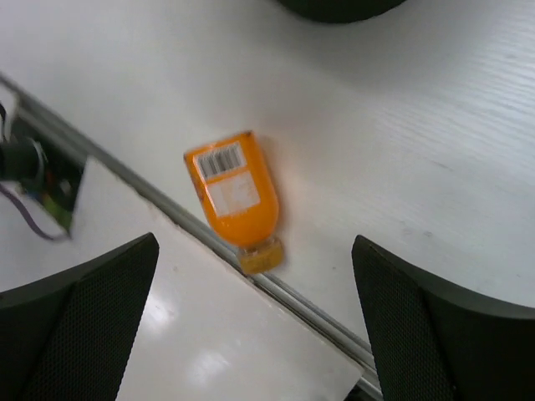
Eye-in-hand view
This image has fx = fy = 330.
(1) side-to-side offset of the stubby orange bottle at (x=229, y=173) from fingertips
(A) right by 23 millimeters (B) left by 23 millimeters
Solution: (B) left by 23 millimeters
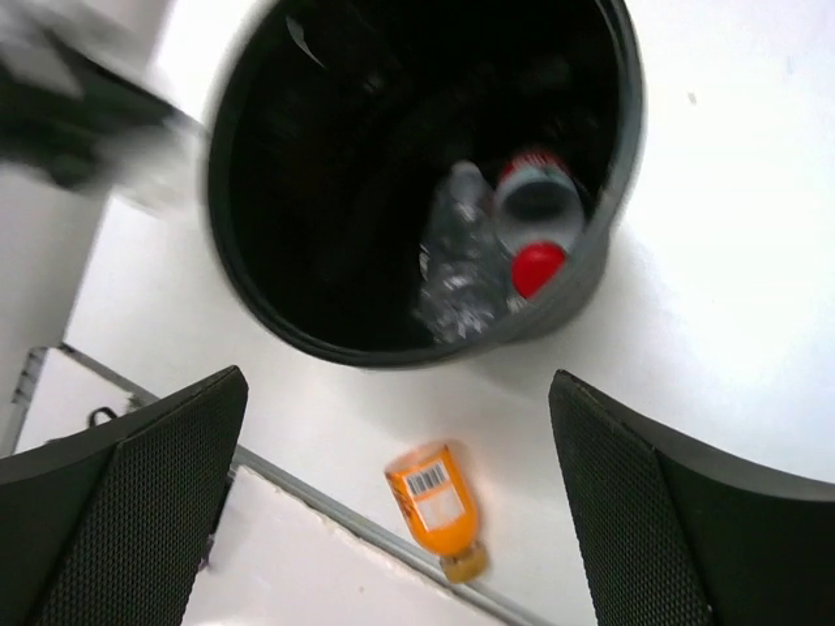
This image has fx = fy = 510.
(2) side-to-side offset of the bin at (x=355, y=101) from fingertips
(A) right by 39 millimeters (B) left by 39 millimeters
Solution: (B) left by 39 millimeters
